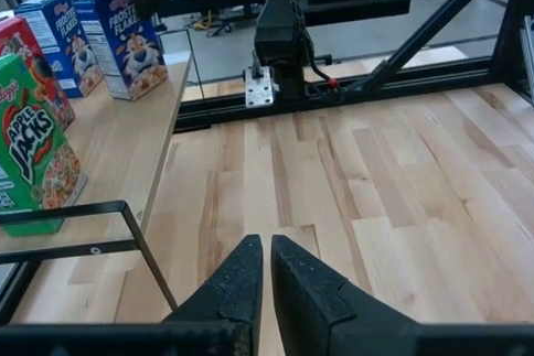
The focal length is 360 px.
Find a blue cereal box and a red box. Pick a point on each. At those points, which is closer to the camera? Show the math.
Blue cereal box: at (121, 34), depth ≈ 41.6 cm
Red box: at (3, 36), depth ≈ 34.4 cm
Compare the depths: 34.4 < 41.6
Answer: red box
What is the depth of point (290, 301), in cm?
7.9
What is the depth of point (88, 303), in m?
0.407
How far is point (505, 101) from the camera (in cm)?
56.4
